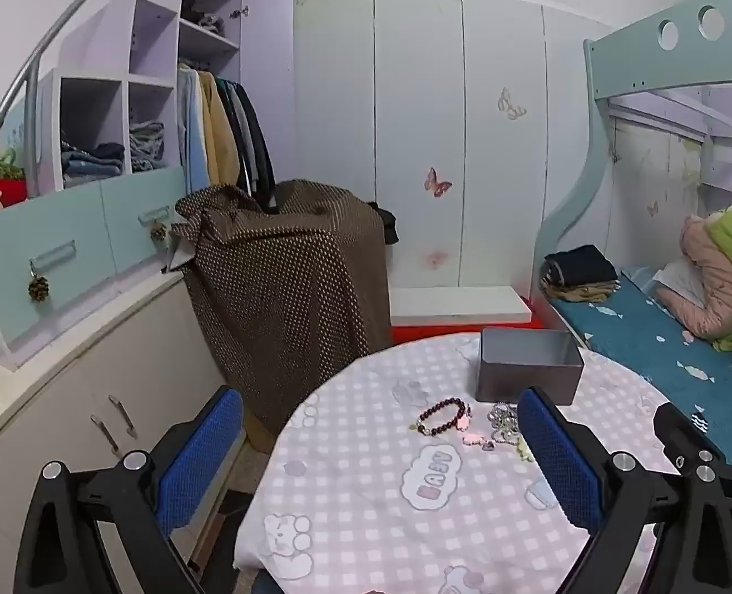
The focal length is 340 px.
Query: I need the depth offset of the point at x=175, y=186 relative to the point at x=144, y=414, please.
Result: It's 24.3 cm farther away.
Query: I need the depth offset of the point at x=217, y=494 relative to the point at x=335, y=443, please.
Result: It's 56.3 cm farther away.
Query: I need the depth offset of the point at x=603, y=181 relative to the point at x=302, y=474, please.
Result: It's 96.1 cm farther away.
